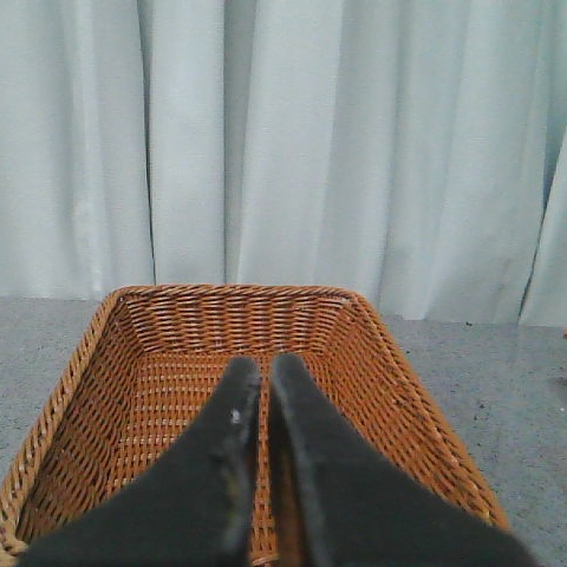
end effector to the brown basket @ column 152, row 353 axial (cm): 37.8
the brown basket L/R of the fingertips: left
